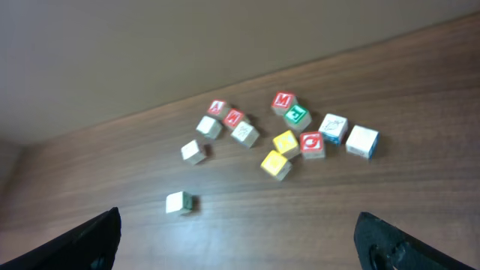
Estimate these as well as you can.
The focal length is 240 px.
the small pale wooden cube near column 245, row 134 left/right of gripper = right
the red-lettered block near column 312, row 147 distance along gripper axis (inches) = 9.4
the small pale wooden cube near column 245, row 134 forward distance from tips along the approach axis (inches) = 11.7
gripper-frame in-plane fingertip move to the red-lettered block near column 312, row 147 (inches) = 4.1 right, 3.6 down
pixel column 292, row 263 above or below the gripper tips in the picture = below
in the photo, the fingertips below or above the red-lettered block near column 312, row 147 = below
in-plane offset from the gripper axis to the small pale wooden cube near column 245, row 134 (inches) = 0.4 right, 3.9 down
